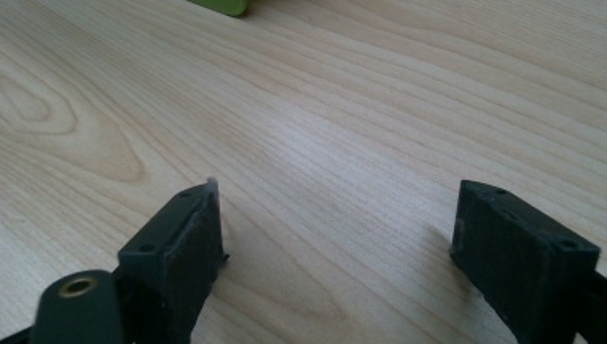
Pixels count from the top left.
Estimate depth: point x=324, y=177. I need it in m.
Point x=324, y=177 sits about 0.119 m away.
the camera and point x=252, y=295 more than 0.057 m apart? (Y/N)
Y
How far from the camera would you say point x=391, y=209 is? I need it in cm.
The camera is 11.3 cm from point x=391, y=209.
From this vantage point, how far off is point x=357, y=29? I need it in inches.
Somewhere near 6.2 in.
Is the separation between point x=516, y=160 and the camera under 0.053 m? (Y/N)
N
